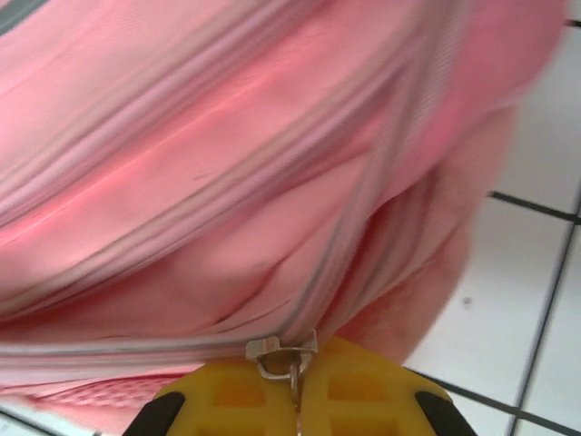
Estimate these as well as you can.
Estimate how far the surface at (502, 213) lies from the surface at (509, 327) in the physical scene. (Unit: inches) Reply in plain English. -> The 3D distance between the surface at (509, 327) and the surface at (502, 213) comes to 2.2 inches.
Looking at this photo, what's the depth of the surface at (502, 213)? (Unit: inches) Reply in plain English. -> Looking through the camera, the surface at (502, 213) is about 7.2 inches away.
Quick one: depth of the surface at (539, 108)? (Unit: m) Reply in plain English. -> The distance between the lens and the surface at (539, 108) is 0.185 metres.
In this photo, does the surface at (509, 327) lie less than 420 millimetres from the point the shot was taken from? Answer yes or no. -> yes
